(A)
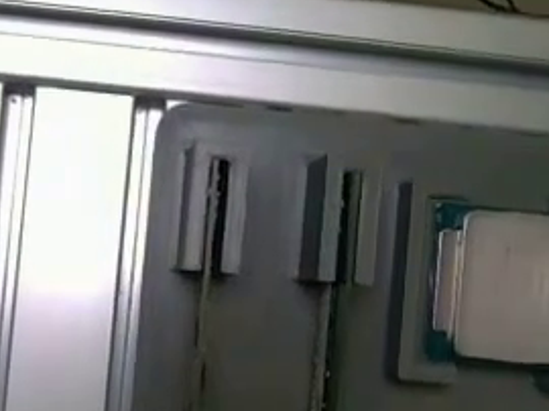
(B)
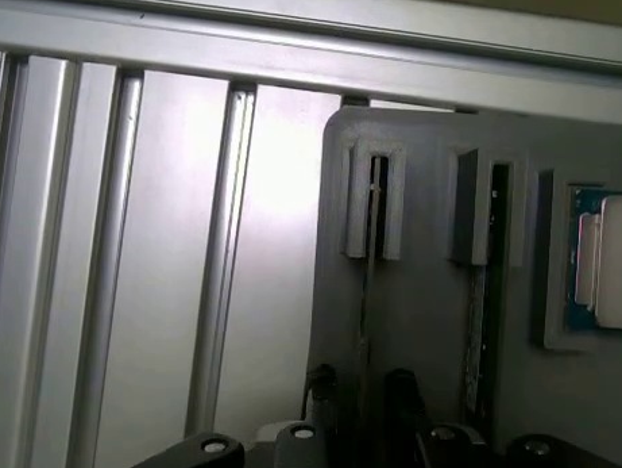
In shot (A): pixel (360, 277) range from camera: 0.220 meters
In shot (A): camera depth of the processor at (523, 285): 0.240 meters
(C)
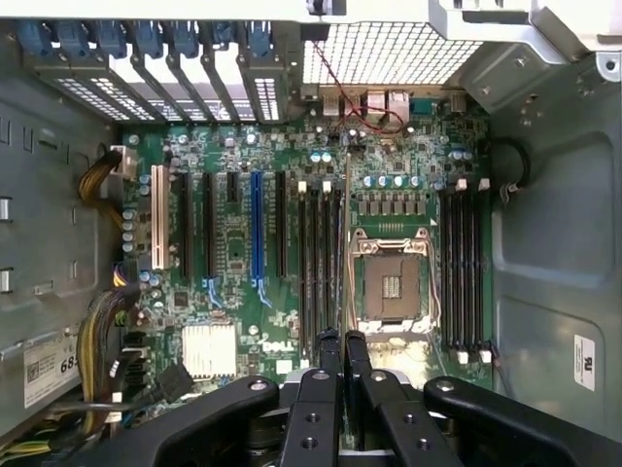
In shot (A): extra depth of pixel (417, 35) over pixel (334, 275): 0.042 meters
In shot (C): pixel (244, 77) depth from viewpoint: 0.234 meters
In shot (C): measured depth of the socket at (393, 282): 0.334 meters
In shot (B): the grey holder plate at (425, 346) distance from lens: 0.181 meters
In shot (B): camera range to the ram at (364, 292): 0.178 meters
